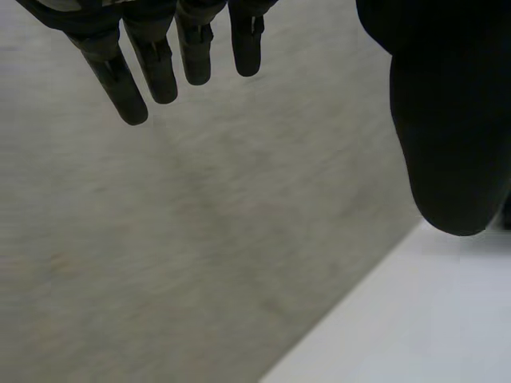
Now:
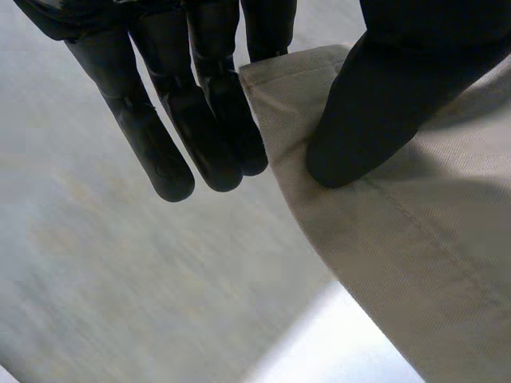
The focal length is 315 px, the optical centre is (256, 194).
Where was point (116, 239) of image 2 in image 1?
[41, 319]
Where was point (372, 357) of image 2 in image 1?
out of view
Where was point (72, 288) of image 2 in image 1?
out of view
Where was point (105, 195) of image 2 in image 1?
[44, 270]
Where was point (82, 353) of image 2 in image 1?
out of view
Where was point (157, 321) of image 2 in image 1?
out of view
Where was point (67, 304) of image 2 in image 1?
out of view
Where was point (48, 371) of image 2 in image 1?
out of view
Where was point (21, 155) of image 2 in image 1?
out of view
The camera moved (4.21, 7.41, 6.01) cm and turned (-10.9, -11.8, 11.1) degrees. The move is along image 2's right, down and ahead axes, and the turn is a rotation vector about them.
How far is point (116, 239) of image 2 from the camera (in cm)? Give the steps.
Same point in image 1: (41, 319)
Lens distortion: small
Corrected for the turn = (41, 319) rotated by (10.9, 11.8, -11.1) degrees = (152, 272)
Shift in x = 152 - 116 = 36 px
Pixels from centre = 152 - 256 = -104 px
Depth = (focal length × move right - pixels from centre × move ahead) / shift = (315 × 4.21 - (-104) × 6.01) / 36 = (1326.15 - (-625.04)) / 36 = 1951.19 / 36 = 54.2 cm
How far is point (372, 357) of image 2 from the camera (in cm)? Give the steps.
Same point in image 1: out of view, so can't triangulate
Depth by eye ≈ 44.4 cm
